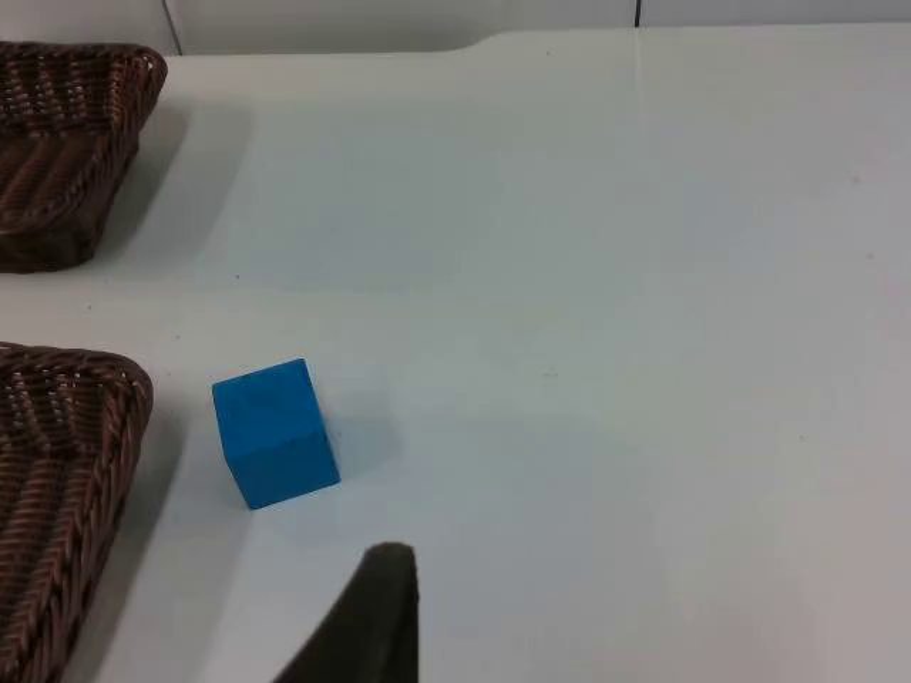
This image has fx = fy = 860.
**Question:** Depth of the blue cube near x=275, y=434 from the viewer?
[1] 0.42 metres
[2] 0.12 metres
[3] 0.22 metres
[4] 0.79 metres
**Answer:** 1

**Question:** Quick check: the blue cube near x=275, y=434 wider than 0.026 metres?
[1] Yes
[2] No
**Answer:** 1

